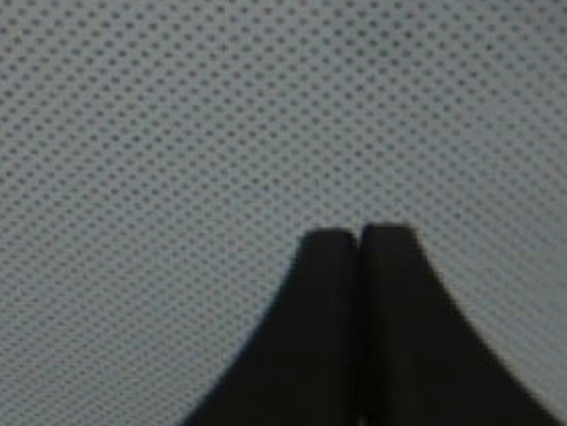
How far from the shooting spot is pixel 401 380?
0.086 meters

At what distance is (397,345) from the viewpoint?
9.1cm

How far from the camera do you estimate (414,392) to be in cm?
8.4

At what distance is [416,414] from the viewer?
0.080 m

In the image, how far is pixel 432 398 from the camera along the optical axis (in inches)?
3.25

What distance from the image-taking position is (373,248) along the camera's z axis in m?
0.111

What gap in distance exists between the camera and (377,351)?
92 millimetres

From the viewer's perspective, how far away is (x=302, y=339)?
0.093 metres
